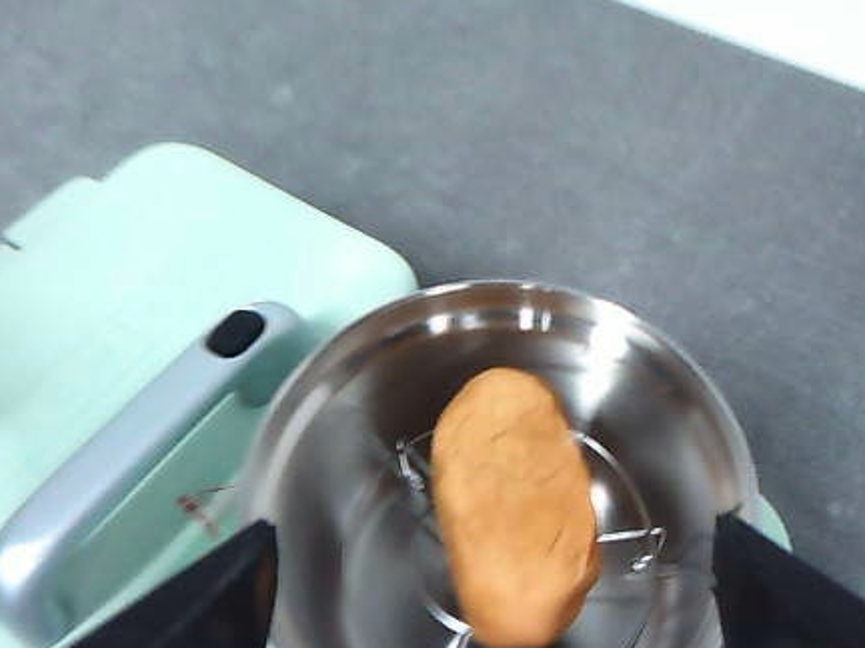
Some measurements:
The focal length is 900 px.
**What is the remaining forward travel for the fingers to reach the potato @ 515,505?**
13.0 centimetres

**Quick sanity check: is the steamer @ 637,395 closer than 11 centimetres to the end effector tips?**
No

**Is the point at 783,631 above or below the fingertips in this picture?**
Below

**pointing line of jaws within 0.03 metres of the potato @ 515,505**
No

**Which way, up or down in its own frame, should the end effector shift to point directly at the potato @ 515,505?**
Down

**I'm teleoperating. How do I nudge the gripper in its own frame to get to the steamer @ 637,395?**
4.8 centimetres right / 5.5 centimetres down / 16.4 centimetres forward

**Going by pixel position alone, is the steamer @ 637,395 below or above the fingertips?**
Above

